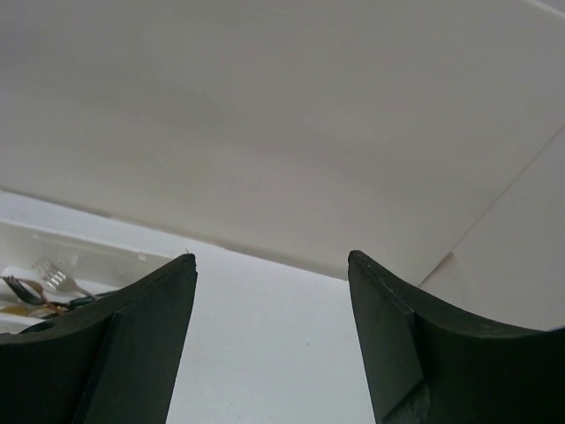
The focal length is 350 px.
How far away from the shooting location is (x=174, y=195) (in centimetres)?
62.4

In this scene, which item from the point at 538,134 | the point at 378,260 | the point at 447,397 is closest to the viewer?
the point at 447,397

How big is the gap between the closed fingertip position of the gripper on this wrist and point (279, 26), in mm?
395

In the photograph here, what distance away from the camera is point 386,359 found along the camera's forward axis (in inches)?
3.72

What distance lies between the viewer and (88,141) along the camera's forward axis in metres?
0.558

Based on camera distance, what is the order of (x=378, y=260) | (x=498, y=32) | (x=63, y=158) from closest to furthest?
(x=498, y=32), (x=63, y=158), (x=378, y=260)

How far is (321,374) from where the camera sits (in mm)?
558

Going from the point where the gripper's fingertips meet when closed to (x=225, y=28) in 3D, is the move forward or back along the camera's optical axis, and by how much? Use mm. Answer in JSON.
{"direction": "forward", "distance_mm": 299}

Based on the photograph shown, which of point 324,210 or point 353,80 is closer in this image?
point 353,80

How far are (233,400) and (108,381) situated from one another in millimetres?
467

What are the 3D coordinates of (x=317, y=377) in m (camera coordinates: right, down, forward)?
(0.053, 0.259, 0.552)

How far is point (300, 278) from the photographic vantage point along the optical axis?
0.702 m

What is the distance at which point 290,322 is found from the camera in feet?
2.014

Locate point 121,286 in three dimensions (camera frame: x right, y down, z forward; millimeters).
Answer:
(-260, 115, 553)

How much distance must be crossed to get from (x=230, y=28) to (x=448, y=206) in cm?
46.5

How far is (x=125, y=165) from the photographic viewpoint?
58.6 cm

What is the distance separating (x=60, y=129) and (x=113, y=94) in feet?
0.384

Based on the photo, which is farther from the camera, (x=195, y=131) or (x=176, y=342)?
(x=195, y=131)

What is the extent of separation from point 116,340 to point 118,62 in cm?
50.3

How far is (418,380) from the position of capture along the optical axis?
0.072 meters

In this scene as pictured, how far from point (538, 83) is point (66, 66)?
0.662 metres

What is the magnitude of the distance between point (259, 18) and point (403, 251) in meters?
0.497

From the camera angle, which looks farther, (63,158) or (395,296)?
(63,158)

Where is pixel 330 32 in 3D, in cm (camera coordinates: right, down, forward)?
(6.0, -23.6, 45.0)

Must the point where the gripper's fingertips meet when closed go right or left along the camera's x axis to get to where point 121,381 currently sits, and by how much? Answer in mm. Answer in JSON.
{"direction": "left", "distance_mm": 33}

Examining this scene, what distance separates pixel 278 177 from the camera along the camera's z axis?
0.595 m

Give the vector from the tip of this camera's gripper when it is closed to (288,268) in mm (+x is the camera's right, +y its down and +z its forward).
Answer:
(14, 91, 562)
